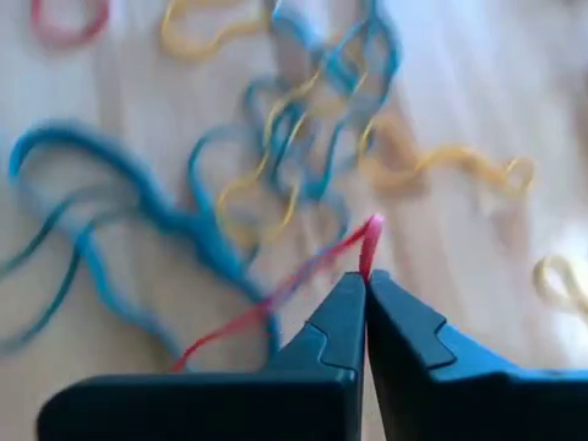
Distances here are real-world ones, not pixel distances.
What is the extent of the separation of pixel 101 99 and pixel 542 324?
30.4 cm

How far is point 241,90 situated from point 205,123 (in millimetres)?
31

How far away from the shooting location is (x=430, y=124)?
270 millimetres

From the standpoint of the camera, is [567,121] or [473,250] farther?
[567,121]

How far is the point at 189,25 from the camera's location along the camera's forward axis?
232 millimetres

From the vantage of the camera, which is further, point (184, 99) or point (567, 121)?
point (567, 121)

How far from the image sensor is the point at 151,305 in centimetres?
19.1

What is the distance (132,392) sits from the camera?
0.035m

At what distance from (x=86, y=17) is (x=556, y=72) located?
36.0 cm

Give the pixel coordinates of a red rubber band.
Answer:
[348,241]

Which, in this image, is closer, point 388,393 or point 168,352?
point 388,393

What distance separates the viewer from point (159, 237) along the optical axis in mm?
200

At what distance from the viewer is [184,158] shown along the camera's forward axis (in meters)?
0.213

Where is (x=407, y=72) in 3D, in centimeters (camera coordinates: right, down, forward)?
(8.1, -10.5, 27.5)

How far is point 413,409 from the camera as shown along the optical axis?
6.2cm

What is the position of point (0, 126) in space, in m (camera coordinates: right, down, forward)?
(-0.132, -0.042, 0.191)

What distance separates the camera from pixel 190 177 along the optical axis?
0.688 feet

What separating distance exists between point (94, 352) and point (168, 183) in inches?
3.31
